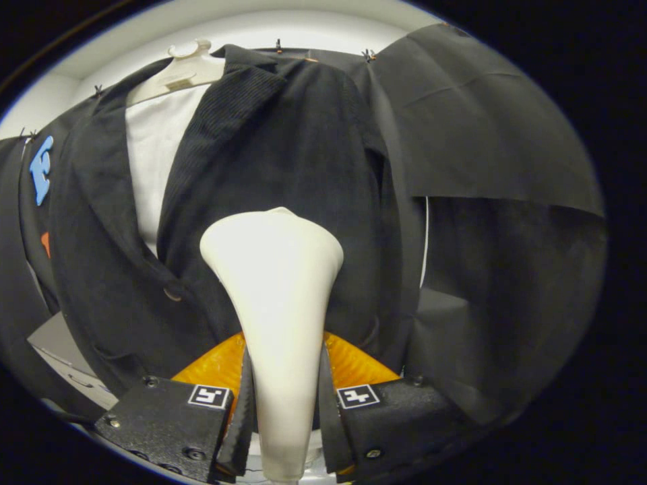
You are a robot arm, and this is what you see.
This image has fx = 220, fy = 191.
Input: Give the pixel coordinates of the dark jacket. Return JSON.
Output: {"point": [269, 148]}
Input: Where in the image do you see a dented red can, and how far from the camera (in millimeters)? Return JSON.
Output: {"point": null, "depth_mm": null}
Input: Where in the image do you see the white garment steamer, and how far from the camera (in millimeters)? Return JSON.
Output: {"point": [275, 296], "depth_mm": 113}
